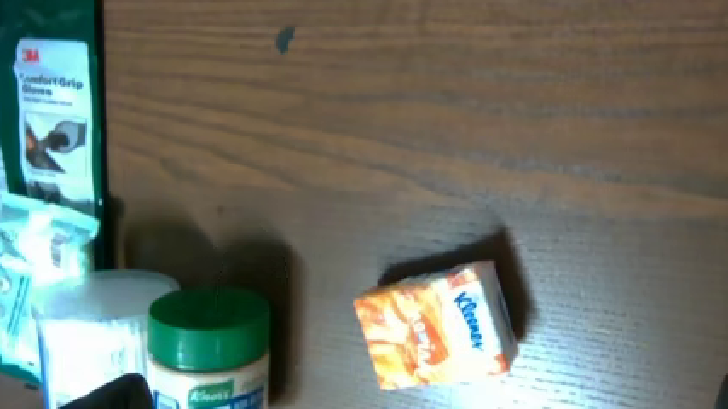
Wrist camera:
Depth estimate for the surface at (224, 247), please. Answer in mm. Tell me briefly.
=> Approximately 359 millimetres.
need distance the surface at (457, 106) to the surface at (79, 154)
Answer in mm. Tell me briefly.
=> About 264 millimetres, straight-line.
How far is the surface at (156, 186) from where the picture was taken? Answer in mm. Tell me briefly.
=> Roughly 377 millimetres.
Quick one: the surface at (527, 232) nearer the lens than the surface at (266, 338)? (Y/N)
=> Y
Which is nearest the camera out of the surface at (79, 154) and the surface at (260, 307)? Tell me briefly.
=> Closer: the surface at (260, 307)
